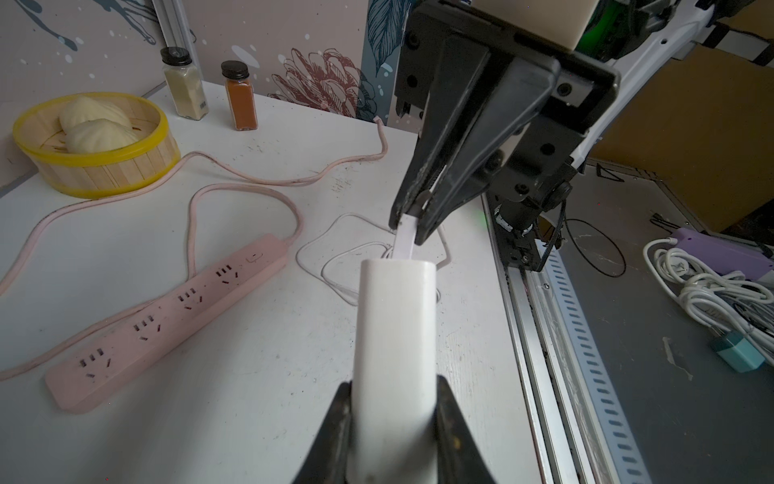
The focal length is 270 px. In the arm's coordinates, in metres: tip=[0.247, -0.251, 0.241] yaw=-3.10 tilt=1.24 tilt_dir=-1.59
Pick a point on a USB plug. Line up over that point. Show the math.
USB plug: at (405, 243)
Spot straight below the gripper: (385, 390)
Offset right in the image ≈ 0.004 m
Offset up in the image ≈ 0.042 m
Image right, in the arm's axes = (cos(yaw), sin(yaw)) = (cos(-3.10), sin(-3.10)) = (-0.999, -0.042)
Image up, in the arm's axes = (-sin(yaw), cos(yaw)) = (0.042, -0.999)
Move = offset right × image right + offset up × image up = 0.004 × (-0.999, -0.042) + 0.042 × (0.042, -0.999) = (-0.002, -0.042) m
Target = tip + move = (0.247, -0.251) + (-0.002, -0.042) = (0.245, -0.293) m
Length of the move = √((-0.002)² + (-0.042)²) = 0.042 m
Lined up before the move (within 0.02 m)? 0.042 ≥ 0.02, so no
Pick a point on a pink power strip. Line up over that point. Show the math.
Pink power strip: at (167, 319)
Spot straight below the gripper: (385, 390)
Offset right in the image ≈ -0.197 m
Offset up in the image ≈ 0.108 m
Image right, in the arm's axes = (cos(yaw), sin(yaw)) = (cos(-3.10), sin(-3.10)) = (-0.999, -0.042)
Image up, in the arm's axes = (-sin(yaw), cos(yaw)) = (0.042, -0.999)
Move = offset right × image right + offset up × image up = -0.197 × (-0.999, -0.042) + 0.108 × (0.042, -0.999) = (0.201, -0.100) m
Target = tip + move = (0.247, -0.251) + (0.201, -0.100) = (0.448, -0.351) m
Length of the move = √(0.201² + (-0.100)²) = 0.225 m
Lined up before the move (within 0.02 m)? 0.225 ≥ 0.02, so no
